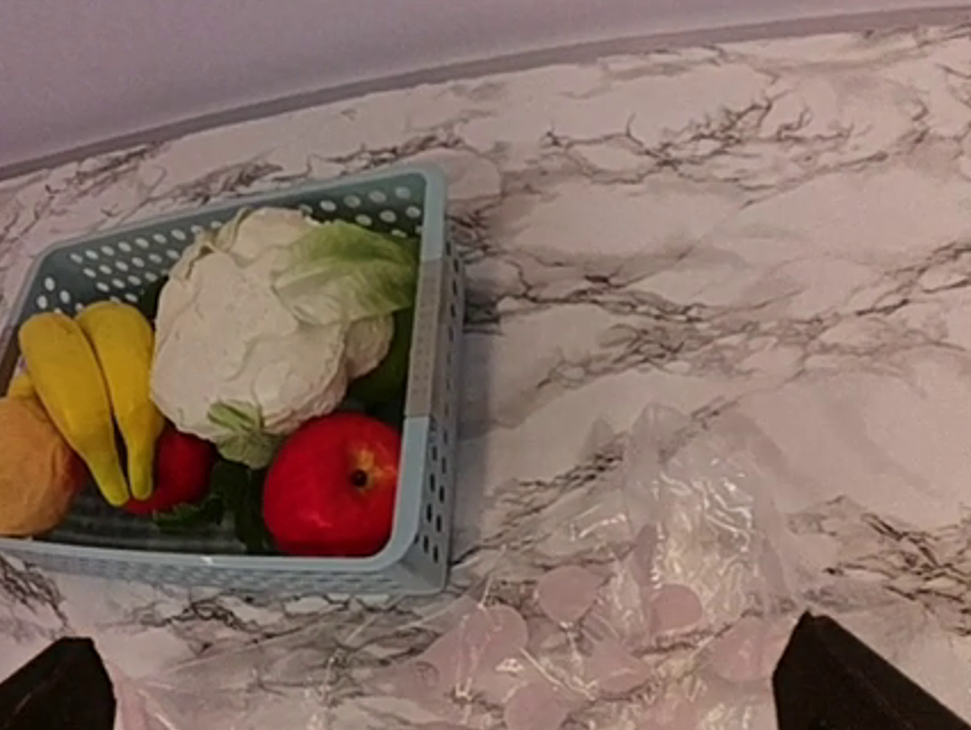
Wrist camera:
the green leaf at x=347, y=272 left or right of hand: Left.
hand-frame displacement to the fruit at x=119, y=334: Left by 16.0 cm, down by 10.3 cm, forward by 26.9 cm.
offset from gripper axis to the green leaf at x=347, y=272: Left by 3.7 cm, down by 5.8 cm.
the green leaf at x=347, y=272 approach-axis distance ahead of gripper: 24.7 cm.
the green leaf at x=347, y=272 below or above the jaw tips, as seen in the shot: Above.
